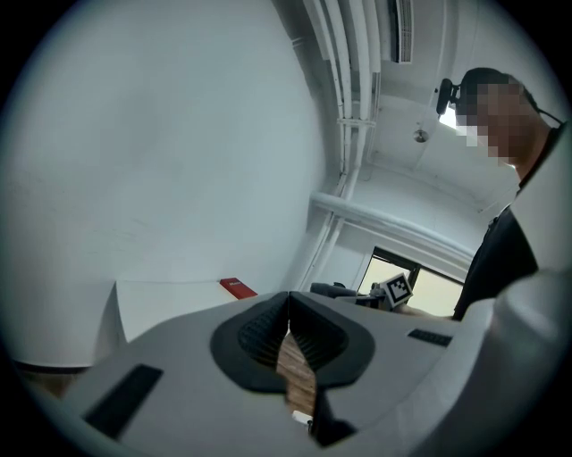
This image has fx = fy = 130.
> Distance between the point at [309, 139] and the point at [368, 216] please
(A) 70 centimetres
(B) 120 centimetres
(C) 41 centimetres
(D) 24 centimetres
B
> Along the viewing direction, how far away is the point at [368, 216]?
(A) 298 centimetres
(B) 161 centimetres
B
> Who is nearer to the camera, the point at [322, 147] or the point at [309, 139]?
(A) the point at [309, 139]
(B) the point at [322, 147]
A
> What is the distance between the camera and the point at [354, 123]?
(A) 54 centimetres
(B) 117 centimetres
B
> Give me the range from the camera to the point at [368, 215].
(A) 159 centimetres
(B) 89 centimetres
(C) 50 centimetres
A
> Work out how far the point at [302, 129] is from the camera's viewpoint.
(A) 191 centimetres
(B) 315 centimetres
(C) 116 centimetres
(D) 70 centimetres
C
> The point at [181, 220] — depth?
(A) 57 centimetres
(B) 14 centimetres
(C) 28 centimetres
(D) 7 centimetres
A
